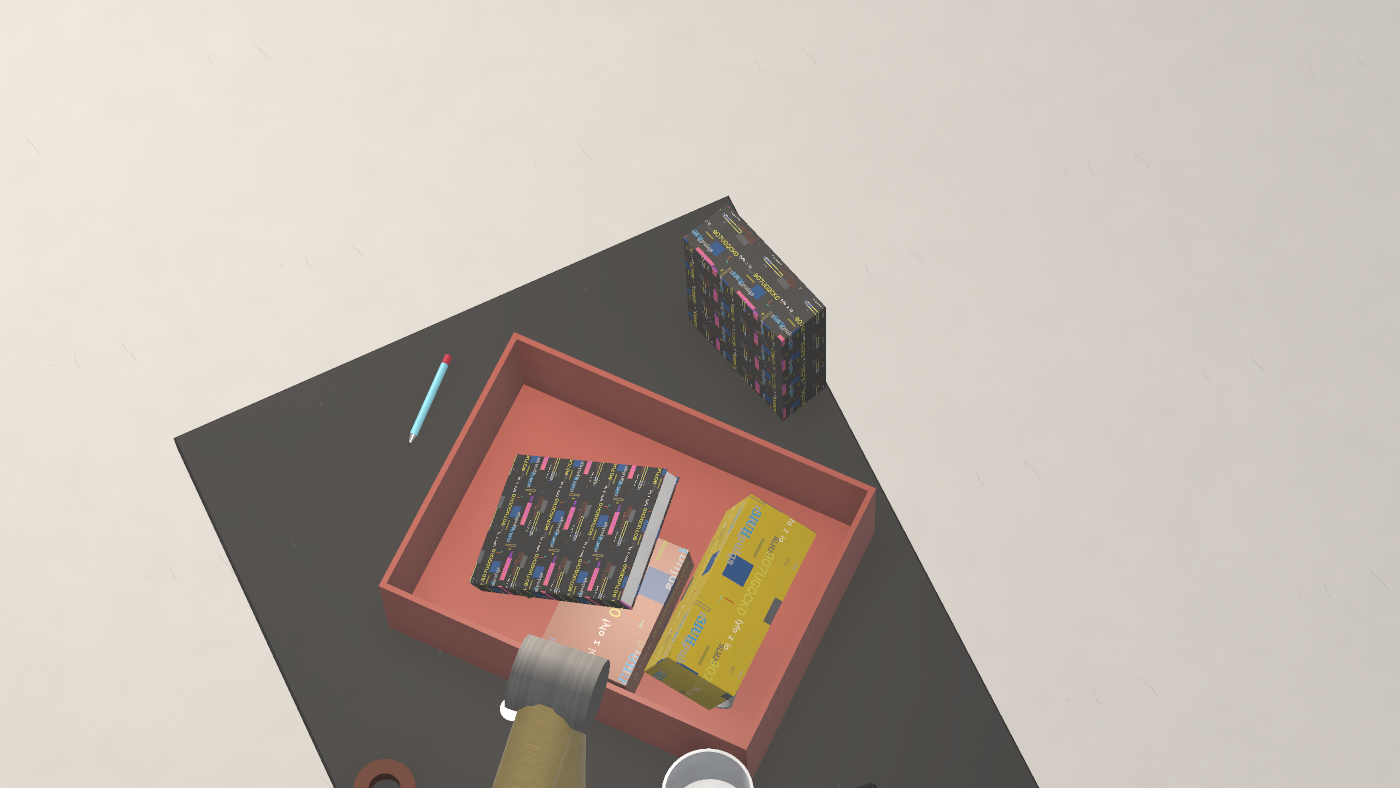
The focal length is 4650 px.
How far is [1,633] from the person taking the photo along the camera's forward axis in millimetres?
5684

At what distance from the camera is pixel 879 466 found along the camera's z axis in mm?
5741

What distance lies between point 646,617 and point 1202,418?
1.363m

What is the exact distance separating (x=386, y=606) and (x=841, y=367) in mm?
1290

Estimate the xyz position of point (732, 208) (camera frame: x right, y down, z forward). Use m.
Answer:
(0.032, -0.185, 4.629)

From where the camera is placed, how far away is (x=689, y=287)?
472.2cm

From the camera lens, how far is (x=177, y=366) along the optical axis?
5.816 metres

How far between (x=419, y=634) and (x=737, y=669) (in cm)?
35.0

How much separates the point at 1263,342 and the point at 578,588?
1.508 meters

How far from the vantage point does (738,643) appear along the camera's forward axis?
4520 mm

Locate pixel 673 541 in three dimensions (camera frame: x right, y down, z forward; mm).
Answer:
(-27, 149, 4710)

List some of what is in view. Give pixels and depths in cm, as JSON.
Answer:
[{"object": "pen", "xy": [429, 397], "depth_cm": 477.2}, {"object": "box", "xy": [755, 311], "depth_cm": 458.5}]

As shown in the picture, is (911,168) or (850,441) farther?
(911,168)

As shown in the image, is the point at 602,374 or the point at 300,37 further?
the point at 300,37

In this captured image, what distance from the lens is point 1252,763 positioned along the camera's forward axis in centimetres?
558.2

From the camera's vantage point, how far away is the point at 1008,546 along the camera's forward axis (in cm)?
569.6

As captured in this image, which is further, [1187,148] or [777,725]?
[1187,148]

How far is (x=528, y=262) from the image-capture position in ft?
19.223
